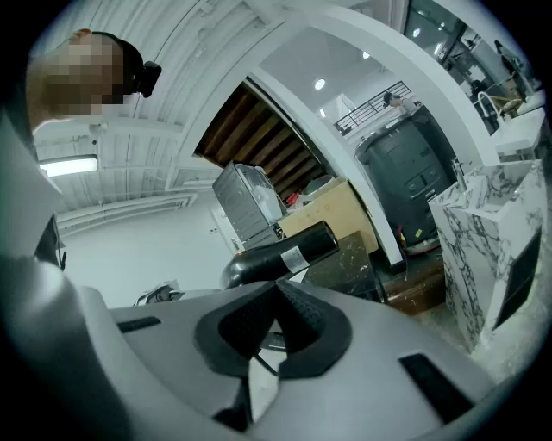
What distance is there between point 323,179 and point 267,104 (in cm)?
128.5

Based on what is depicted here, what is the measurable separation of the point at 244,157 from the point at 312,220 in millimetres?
1849

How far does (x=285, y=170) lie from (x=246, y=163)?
3.828 ft

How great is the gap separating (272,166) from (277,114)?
0.963 m

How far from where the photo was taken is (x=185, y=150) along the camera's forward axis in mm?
1528

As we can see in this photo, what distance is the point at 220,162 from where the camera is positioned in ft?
6.847

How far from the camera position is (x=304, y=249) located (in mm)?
165

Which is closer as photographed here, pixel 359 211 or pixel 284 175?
pixel 359 211

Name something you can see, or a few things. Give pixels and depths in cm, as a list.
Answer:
- hair dryer (280, 254): 17.5 cm

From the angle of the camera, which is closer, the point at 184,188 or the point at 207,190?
the point at 184,188

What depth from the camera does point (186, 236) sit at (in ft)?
8.083

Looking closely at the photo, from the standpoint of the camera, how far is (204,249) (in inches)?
103.85

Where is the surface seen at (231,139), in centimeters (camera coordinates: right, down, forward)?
(-70.7, -123.7, 181.1)

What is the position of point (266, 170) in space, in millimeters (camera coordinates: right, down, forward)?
(-204, -930, 2460)

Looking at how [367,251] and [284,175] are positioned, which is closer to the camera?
[367,251]

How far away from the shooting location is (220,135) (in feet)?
5.600

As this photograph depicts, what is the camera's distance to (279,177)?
2.661 m

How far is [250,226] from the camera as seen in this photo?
1425 millimetres
